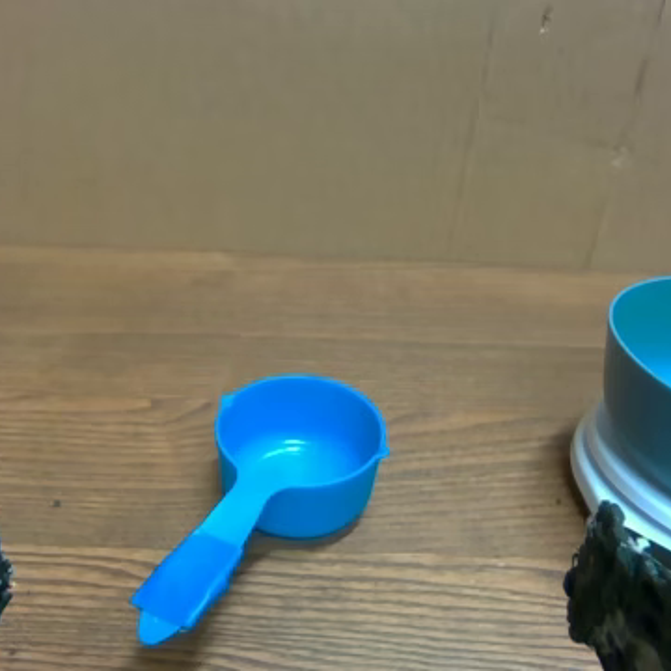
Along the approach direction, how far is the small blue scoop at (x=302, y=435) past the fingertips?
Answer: Looks like 0.220 meters.
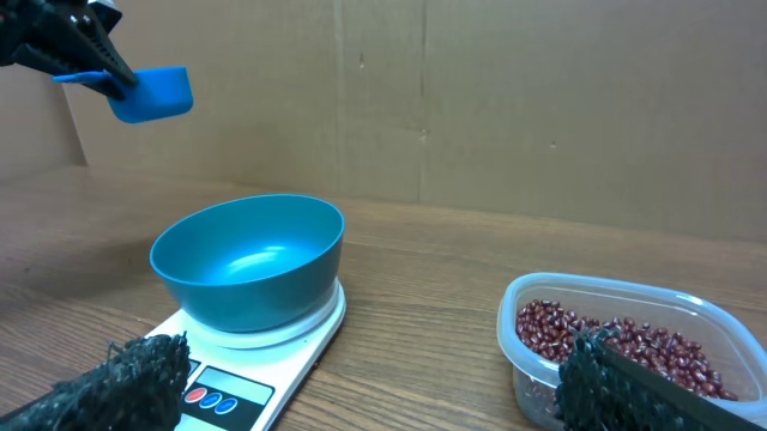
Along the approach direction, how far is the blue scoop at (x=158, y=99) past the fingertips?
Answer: Looks like 0.318 meters.
